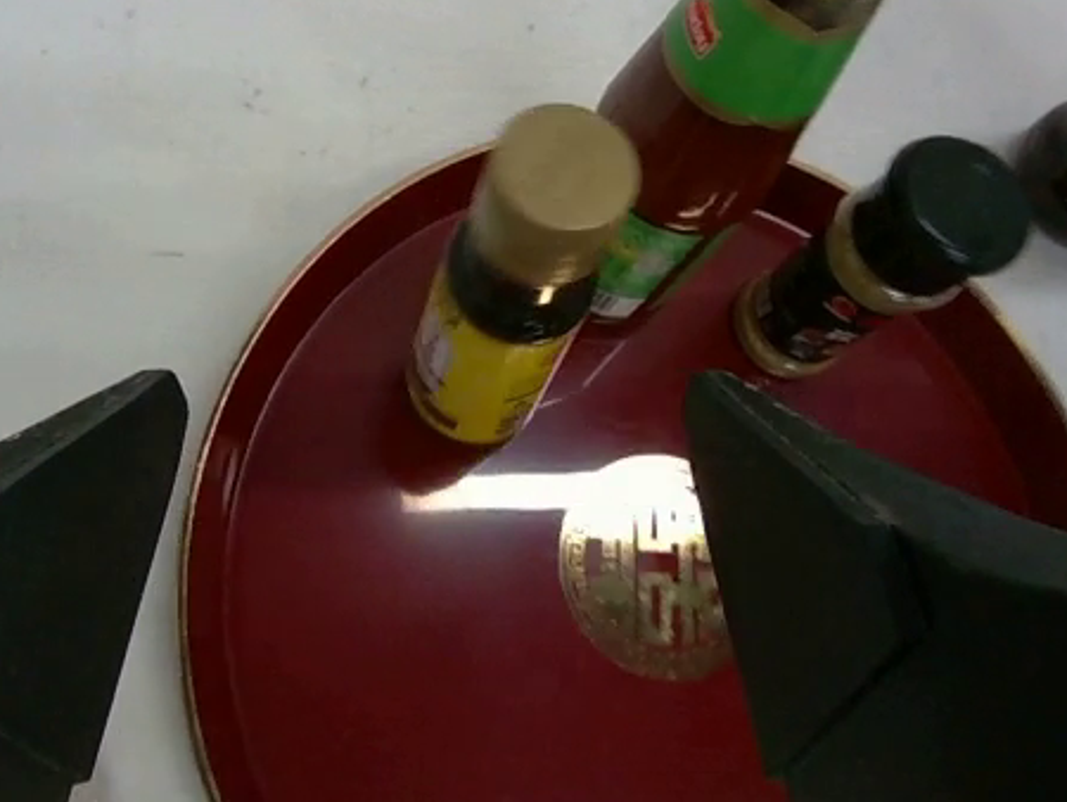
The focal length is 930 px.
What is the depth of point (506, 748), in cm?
27.6
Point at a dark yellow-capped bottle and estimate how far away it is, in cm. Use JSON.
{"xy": [515, 278], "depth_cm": 19.1}
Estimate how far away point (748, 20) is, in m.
0.192
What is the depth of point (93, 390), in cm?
29.9
